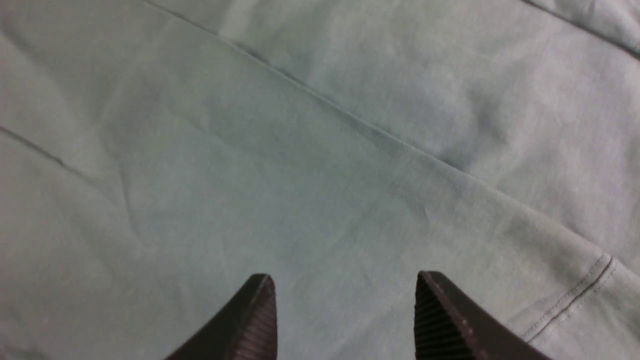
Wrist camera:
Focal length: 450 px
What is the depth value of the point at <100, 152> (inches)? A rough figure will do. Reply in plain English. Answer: In this image, the depth of the point at <100, 152> is roughly 9 inches.
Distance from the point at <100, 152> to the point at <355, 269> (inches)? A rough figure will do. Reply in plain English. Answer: The distance of the point at <355, 269> from the point at <100, 152> is about 6 inches.
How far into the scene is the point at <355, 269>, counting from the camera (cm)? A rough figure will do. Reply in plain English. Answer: The point at <355, 269> sits 22 centimetres from the camera.
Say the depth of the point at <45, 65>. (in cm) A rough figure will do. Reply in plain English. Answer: From where the picture was taken, the point at <45, 65> is about 25 centimetres away.
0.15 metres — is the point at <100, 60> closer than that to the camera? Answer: Nope.
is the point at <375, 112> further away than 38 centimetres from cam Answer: Nope.
